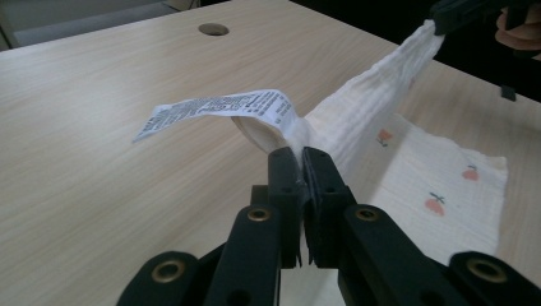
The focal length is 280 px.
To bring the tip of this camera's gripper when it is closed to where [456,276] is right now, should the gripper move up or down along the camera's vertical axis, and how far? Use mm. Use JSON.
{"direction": "down", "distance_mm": 17}

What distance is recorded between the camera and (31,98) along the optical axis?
0.27 metres

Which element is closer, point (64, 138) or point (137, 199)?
point (137, 199)

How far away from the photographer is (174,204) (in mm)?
215

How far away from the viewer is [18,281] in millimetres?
165

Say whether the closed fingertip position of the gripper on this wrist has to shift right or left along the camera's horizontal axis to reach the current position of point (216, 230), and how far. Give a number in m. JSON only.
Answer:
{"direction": "left", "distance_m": 0.050}

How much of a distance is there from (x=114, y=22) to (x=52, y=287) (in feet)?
5.78

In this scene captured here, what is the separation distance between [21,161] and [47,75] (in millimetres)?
130

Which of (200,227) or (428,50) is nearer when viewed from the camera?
(200,227)

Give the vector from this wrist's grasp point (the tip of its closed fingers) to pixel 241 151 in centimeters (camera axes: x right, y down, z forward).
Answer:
(-3.7, -0.8, 15.4)

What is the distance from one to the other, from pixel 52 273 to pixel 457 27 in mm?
369

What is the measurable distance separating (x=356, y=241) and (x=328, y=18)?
0.59 m

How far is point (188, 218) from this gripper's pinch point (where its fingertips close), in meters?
0.13

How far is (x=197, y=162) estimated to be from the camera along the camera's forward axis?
0.25 metres

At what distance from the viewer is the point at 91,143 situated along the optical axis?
0.805 ft

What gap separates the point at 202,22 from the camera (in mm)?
459

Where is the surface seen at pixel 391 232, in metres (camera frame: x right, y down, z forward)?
(0.028, 0.018, 0.063)

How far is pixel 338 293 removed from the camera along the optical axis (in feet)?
0.61

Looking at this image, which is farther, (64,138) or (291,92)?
(291,92)

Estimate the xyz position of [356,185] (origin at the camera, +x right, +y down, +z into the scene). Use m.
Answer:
(0.081, 0.031, 0.256)

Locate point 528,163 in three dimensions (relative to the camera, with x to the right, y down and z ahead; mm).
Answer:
(302, 13, 319)

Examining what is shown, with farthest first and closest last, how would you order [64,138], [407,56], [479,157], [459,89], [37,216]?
[459,89]
[479,157]
[64,138]
[407,56]
[37,216]

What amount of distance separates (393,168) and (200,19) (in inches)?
15.38

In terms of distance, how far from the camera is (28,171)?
216 millimetres

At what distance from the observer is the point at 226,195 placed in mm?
228

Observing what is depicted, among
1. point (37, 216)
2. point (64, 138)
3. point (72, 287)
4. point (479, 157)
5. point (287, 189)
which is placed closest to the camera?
point (287, 189)
